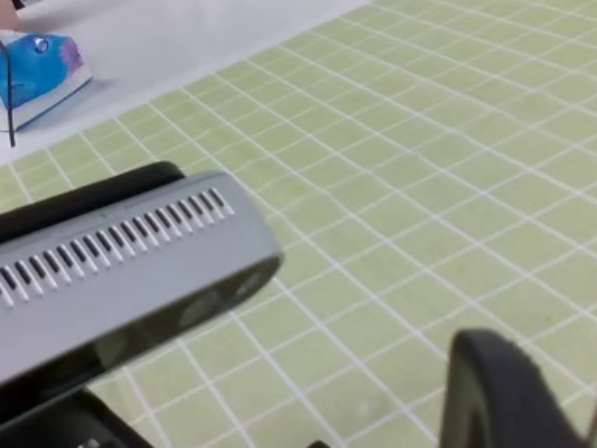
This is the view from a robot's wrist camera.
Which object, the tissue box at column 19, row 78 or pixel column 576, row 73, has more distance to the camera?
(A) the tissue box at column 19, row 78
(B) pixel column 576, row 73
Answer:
A
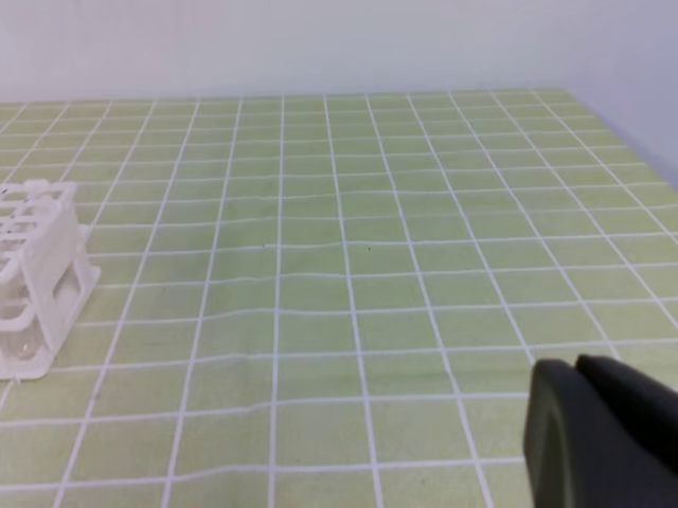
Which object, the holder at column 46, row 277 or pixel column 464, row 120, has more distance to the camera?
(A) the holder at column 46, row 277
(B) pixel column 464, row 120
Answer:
B
